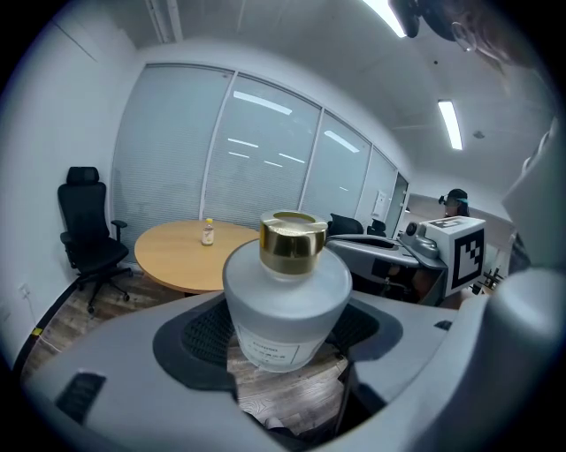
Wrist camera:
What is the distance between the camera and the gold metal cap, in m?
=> From the lens, the gold metal cap is about 0.045 metres away.
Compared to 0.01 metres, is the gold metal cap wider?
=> yes
